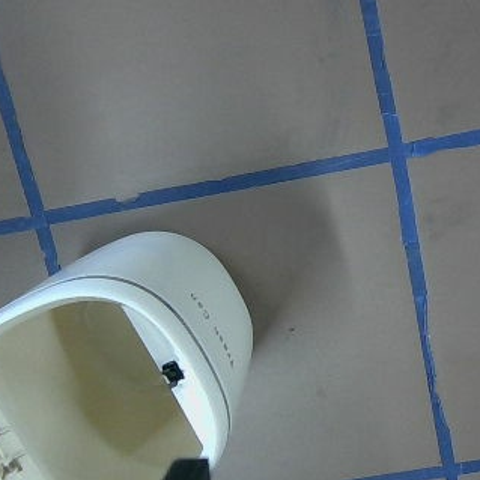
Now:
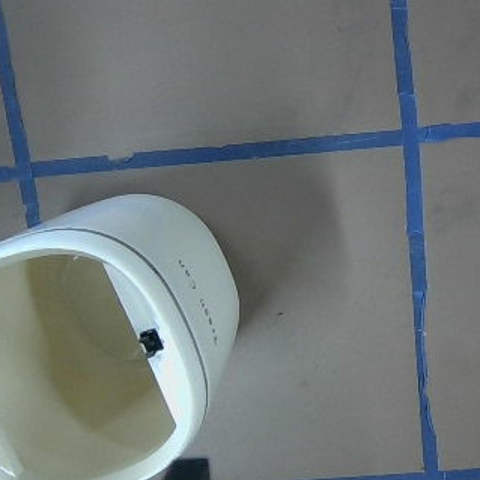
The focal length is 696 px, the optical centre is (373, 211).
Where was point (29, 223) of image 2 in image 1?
[49, 269]
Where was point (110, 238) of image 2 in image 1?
[125, 281]
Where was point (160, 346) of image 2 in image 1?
[181, 376]
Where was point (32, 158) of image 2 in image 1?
[45, 207]
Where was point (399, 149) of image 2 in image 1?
[387, 166]
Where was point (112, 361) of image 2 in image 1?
[138, 389]
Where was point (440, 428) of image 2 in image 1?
[452, 423]
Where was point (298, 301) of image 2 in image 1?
[307, 317]
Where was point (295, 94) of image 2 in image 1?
[285, 123]
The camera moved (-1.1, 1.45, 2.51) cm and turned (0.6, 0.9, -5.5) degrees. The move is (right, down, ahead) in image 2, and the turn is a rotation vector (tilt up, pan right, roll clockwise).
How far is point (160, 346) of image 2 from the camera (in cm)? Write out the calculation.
Match in image 1: (181, 376)
Lens distortion: small
With the camera's turn undone = (181, 376) rotated by (-0.6, -0.9, 5.5) degrees = (153, 365)
Disparity in y = 365 - 346 = 19 px
Pixels from centre = 365 - 211 = 154 px
Depth = (focal length × move down - pixels from centre × move ahead) / disparity = (696 × 1.45 - 154 × 2.51) / 19 = (1009.2 - 386.54) / 19 = 622.66 / 19 = 32.8 cm
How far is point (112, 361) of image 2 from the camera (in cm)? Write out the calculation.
Match in image 1: (138, 389)
Lens distortion: small
With the camera's turn undone = (138, 389) rotated by (-0.6, -0.9, 5.5) degrees = (109, 374)
Disparity in y = 374 - 361 = 13 px
Pixels from centre = 374 - 211 = 163 px
Depth = (focal length × move down - pixels from centre × move ahead) / disparity = (696 × 1.45 - 163 × 2.51) / 13 = (1009.2 - 409.13) / 13 = 600.07 / 13 = 46.2 cm
